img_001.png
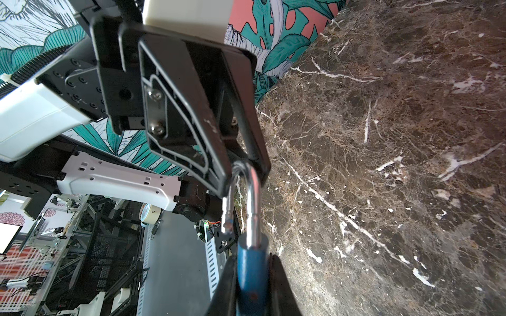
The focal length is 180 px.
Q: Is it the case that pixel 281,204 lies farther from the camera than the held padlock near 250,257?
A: yes
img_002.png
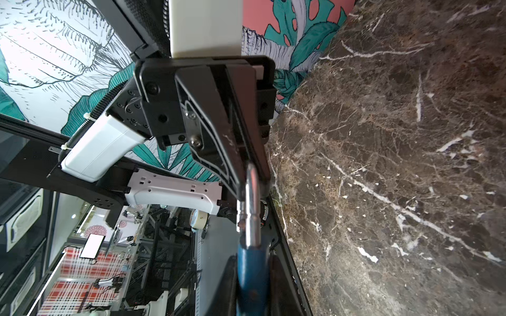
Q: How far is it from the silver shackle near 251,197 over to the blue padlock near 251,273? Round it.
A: 3 cm
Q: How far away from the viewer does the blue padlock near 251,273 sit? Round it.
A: 7 cm
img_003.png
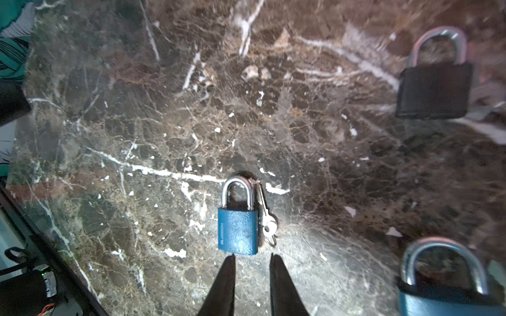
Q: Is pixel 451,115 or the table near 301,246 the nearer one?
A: pixel 451,115
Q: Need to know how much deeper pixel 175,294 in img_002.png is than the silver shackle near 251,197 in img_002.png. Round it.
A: 74 cm
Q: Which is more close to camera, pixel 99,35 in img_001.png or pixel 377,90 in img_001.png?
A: pixel 99,35 in img_001.png
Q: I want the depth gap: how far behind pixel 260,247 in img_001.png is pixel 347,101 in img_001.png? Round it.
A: 31 cm
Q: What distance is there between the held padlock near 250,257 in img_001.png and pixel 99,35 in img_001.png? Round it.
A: 13 cm
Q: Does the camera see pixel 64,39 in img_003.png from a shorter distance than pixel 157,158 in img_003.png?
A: no
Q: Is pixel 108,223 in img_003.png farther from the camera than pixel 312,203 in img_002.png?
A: no
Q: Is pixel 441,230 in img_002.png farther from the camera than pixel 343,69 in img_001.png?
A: no
